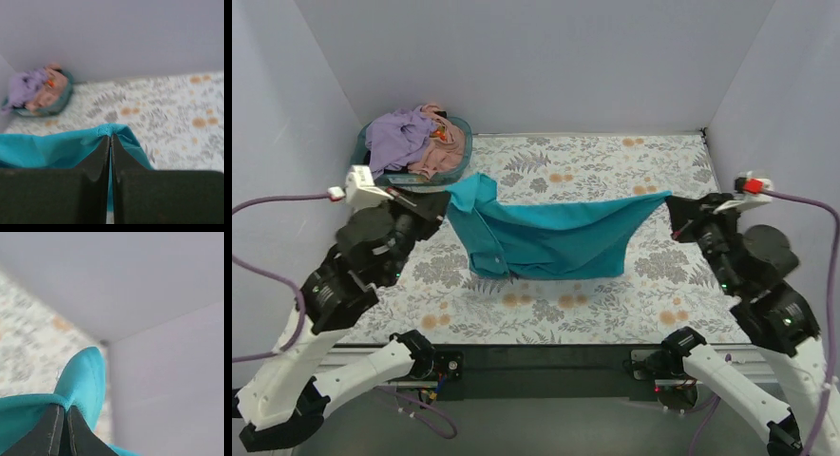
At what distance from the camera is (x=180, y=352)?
1007 millimetres

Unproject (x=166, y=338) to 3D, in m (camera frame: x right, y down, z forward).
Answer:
(0.164, -0.015, 1.051)

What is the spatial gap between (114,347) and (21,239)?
521mm

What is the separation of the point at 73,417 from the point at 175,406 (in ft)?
2.811

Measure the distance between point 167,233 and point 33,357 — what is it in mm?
414

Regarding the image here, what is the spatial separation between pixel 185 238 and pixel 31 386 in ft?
1.584

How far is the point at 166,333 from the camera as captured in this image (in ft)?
3.473

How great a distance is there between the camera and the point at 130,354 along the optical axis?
1099 mm

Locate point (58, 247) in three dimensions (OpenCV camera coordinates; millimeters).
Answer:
(-124, -222, 772)

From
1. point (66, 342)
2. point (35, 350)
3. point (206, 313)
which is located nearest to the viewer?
point (35, 350)

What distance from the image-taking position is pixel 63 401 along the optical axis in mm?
143

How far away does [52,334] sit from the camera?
0.890 m

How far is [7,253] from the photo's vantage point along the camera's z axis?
76.8 cm

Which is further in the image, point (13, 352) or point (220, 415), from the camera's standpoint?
point (220, 415)

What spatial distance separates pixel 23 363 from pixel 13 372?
0.043 meters

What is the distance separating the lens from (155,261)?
33.09 inches

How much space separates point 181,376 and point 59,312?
395 mm

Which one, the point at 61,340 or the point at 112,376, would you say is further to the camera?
the point at 112,376

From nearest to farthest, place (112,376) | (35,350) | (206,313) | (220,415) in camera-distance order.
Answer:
(35,350)
(220,415)
(206,313)
(112,376)

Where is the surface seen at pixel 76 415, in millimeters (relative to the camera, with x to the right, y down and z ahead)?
(-14, 28, 124)

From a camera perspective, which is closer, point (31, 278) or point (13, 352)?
point (13, 352)

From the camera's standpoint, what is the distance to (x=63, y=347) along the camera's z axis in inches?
35.78

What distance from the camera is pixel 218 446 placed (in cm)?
84.0
